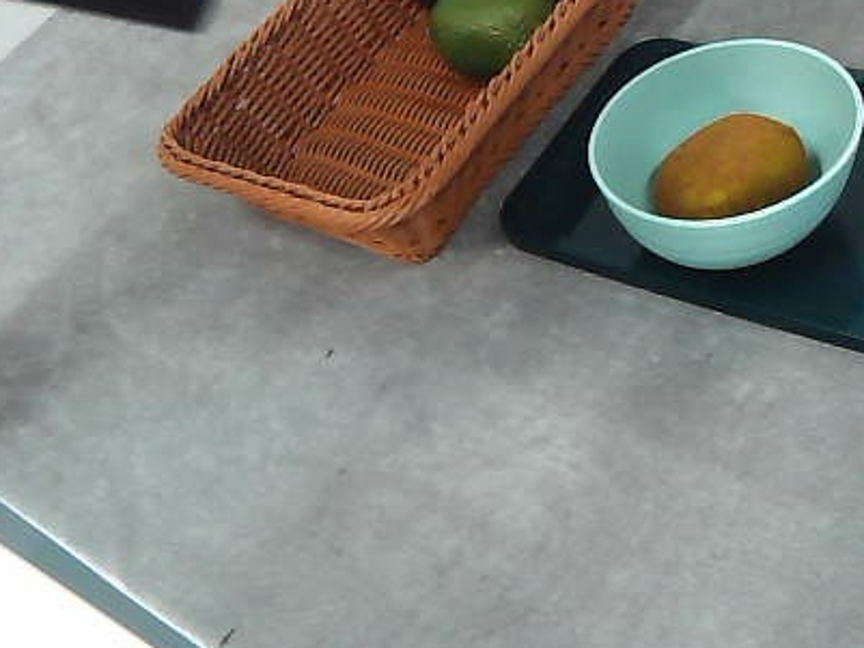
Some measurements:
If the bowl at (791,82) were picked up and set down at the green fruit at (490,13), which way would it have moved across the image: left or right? left
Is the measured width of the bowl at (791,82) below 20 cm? yes
